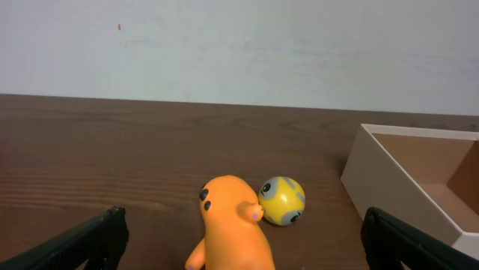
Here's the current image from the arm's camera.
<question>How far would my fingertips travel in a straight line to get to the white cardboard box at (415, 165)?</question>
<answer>40.6 centimetres in a straight line.</answer>
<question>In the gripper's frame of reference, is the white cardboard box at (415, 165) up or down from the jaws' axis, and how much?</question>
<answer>Shift 14.1 centimetres down.</answer>
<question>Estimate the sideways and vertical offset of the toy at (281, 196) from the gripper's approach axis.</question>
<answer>Move 4.9 centimetres to the right and 11.9 centimetres down.</answer>
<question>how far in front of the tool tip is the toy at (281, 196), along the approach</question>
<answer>15.7 centimetres or so.</answer>
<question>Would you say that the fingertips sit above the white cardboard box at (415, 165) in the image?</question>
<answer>No.</answer>
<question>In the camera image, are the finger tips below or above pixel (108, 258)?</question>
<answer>The finger tips appear above pixel (108, 258) in the camera image.</answer>
